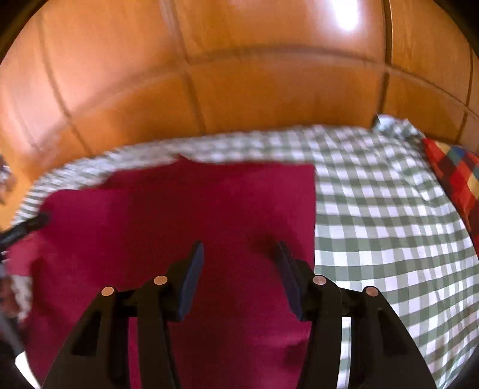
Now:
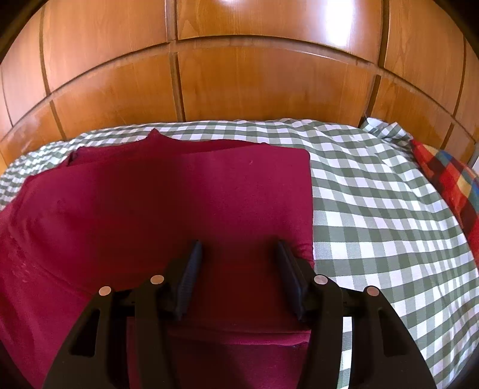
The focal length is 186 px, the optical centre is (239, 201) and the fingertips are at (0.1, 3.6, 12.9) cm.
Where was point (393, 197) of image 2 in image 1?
[398, 203]
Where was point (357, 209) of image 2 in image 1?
[360, 219]
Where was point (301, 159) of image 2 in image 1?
[307, 176]
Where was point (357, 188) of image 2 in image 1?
[363, 198]
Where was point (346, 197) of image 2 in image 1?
[350, 209]
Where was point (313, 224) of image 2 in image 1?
[315, 235]
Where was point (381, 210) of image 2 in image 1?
[384, 219]
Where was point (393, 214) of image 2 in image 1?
[396, 222]
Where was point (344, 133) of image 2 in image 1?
[354, 138]
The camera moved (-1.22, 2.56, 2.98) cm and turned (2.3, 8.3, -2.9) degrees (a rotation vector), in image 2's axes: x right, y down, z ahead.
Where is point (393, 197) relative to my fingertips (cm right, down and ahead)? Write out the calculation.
Match in image 1: (398, 203)
Lens distortion: noticeable, but triangulation still works here
Corrected for the turn = (398, 203) rotated by (-2.3, -8.3, 2.9) degrees = (356, 217)
Disparity in x = 356 - 393 = -37 px
Pixels from centre = 356 - 239 = 117 px
Depth = (focal length * move right - pixels from centre * move ahead) / disparity = (186 * (-1.22) - 117 * 2.98) / (-37) = (-226.92 - 348.66) / (-37) = -575.58 / (-37) = 15.6 cm
Right of the camera: about 17.4 cm
Down from the camera: about -0.5 cm
From the fingertips = (right, down, depth) - fingertips = (17.4, -0.5, 15.6) - (0.1, 3.6, 12.9) = (17.3, -4.1, 2.7) cm
Between the fingers? no
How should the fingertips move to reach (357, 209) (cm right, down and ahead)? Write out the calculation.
Match in image 1: (360, 219)
Lens distortion: too large to triangulate
Estimated depth: about 15.5 cm
Right of the camera: about 11.4 cm
Down from the camera: about 0.8 cm
From the fingertips = (right, down, depth) - fingertips = (11.4, 0.8, 15.5) - (0.1, 3.6, 12.9) = (11.3, -2.8, 2.6) cm
Between the fingers? no
